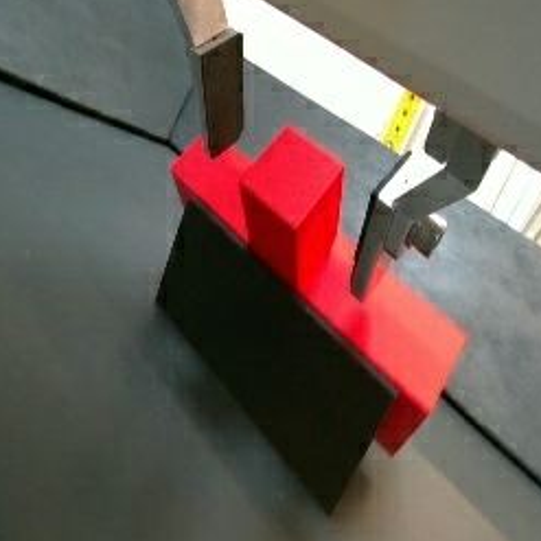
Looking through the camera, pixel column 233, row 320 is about 0.162 meters away.
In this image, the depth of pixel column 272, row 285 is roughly 0.151 meters.
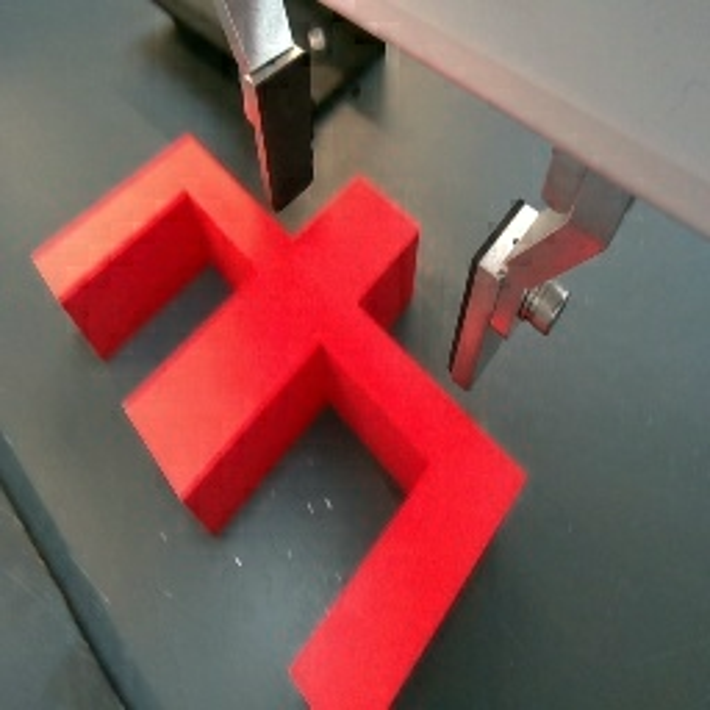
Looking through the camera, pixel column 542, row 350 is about 0.163 meters away.
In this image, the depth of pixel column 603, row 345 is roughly 0.163 meters.
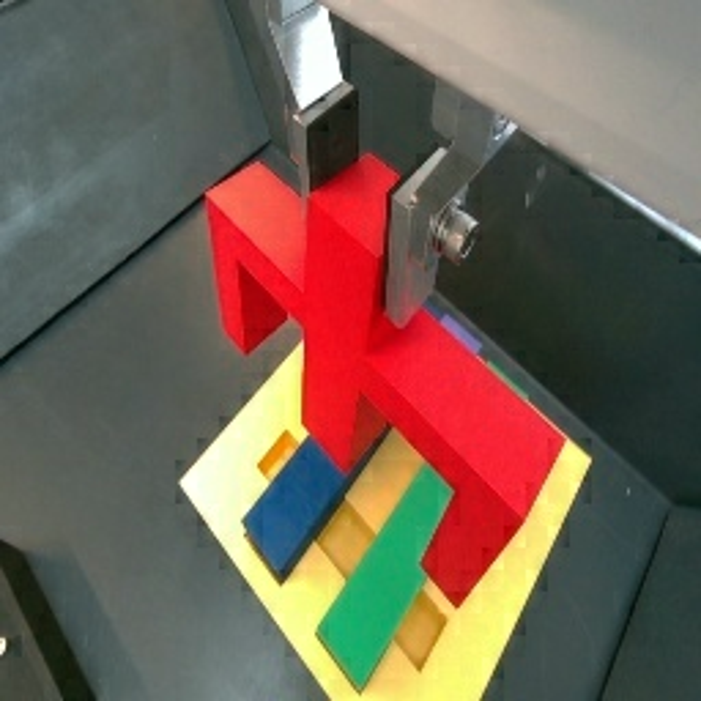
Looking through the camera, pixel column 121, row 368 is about 0.423 meters away.
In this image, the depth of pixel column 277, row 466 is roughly 0.352 meters.
